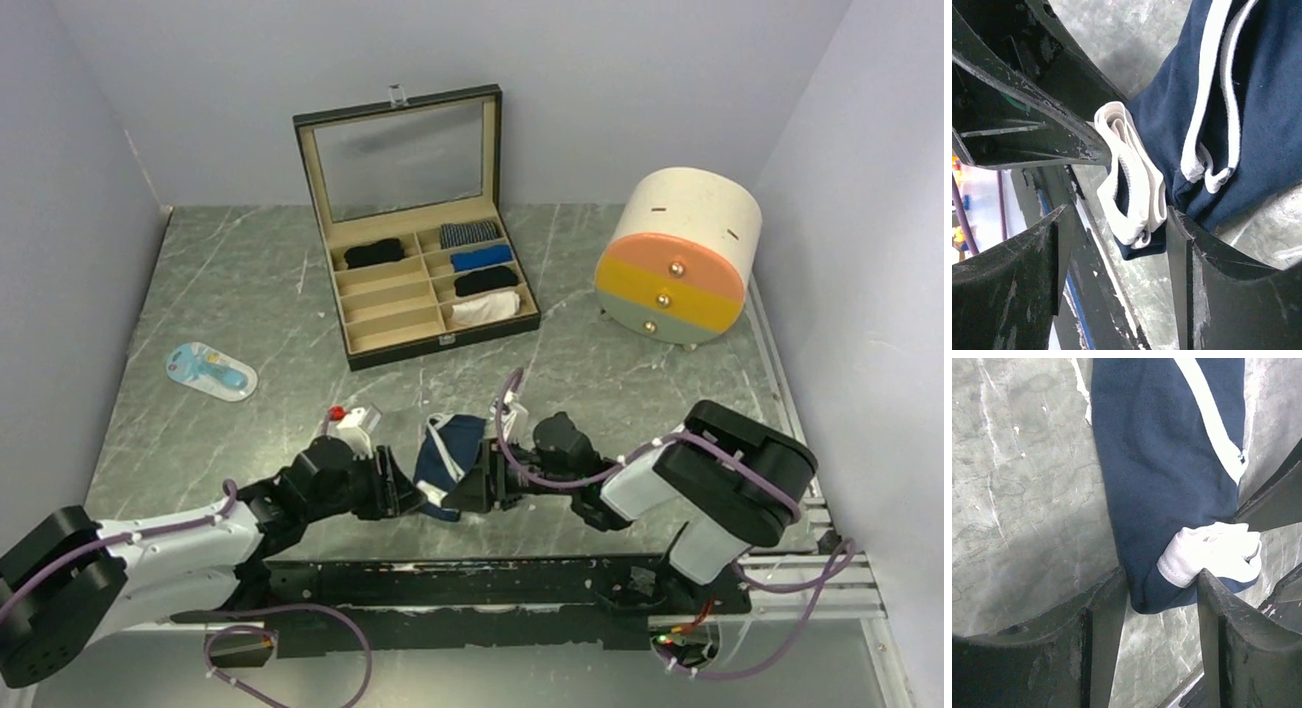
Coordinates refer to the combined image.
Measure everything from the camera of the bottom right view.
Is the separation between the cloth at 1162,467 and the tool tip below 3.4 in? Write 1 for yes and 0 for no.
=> 1
